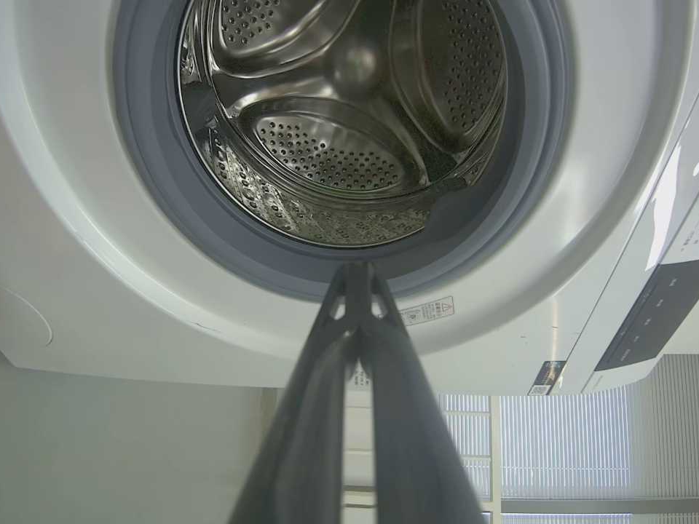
Q: What distance separates the spot at pixel [65, 128] from the spot at pixel [240, 315]?
1. 23.0 cm 2. 10.7 cm
A: 1. 23.0 cm
Q: Tell me which of the spot at pixel [150, 31] and the spot at pixel [386, 58] is more distant from the lens.
1. the spot at pixel [386, 58] 2. the spot at pixel [150, 31]
A: 1. the spot at pixel [386, 58]
Q: how far away is the spot at pixel [449, 375] from the camera in this shot
1. 111.4 cm 2. 40.5 cm 3. 67.1 cm
A: 2. 40.5 cm
Q: Which object has the greater depth, the spot at pixel [240, 315] or the spot at pixel [97, 34]?
1. the spot at pixel [240, 315] 2. the spot at pixel [97, 34]
A: 1. the spot at pixel [240, 315]
Q: Pick the nearer of the spot at pixel [49, 402] and the spot at pixel [65, 128].
1. the spot at pixel [49, 402] 2. the spot at pixel [65, 128]
A: 2. the spot at pixel [65, 128]
Q: Give an estimate of the distance between the spot at pixel [97, 34] and the spot at pixel [386, 58].
1. 20.8 cm 2. 43.3 cm
A: 2. 43.3 cm
